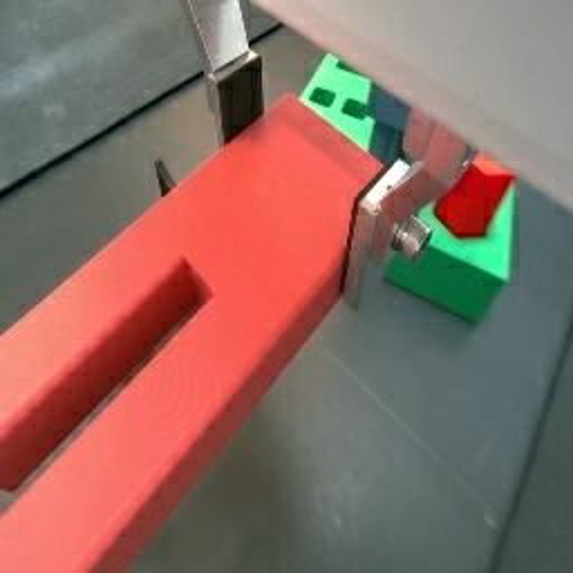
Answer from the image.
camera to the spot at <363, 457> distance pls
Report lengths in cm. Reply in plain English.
The depth of the spot at <363, 457> is 26.1 cm.
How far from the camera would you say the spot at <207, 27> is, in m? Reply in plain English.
Relative to the camera, the spot at <207, 27> sits at a depth of 0.137 m.
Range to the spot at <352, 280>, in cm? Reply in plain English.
The camera sees the spot at <352, 280> at a depth of 13.1 cm.
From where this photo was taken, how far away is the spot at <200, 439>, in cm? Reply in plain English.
The camera sees the spot at <200, 439> at a depth of 10.7 cm.
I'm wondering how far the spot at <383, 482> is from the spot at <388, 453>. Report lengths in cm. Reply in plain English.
distance from the spot at <388, 453> to the spot at <383, 482> is roughly 1.7 cm
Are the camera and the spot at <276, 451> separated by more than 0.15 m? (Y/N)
Y
